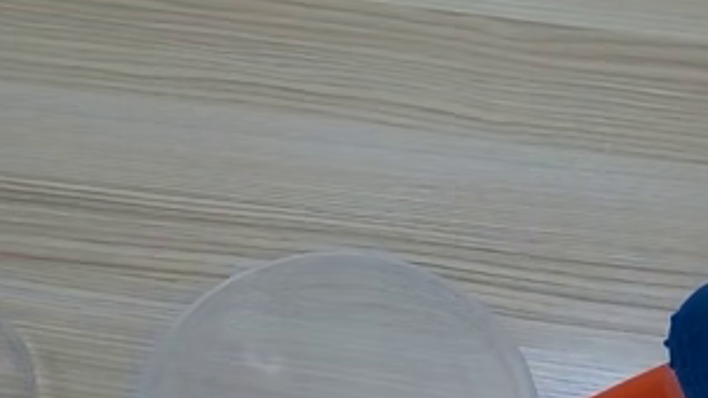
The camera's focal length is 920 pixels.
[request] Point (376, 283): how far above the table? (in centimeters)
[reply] 9 cm
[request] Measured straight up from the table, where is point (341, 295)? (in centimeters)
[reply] 9 cm
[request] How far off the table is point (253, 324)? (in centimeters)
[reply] 8 cm
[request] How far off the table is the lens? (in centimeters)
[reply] 24 cm
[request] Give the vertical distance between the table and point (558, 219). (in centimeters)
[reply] 0 cm
